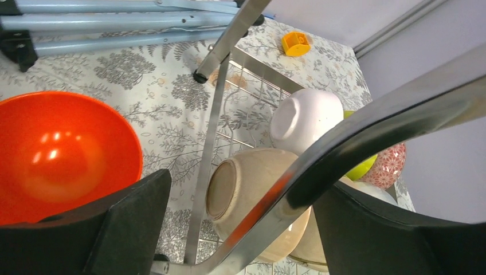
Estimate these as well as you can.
The red patterned bowl seen at 383,173 is positioned to the gripper's right.
Relative to the end effector, the orange bowl seen at 71,150 falls on the left.
The side of the gripper that the white bowl seen at 309,113 is on is the right.
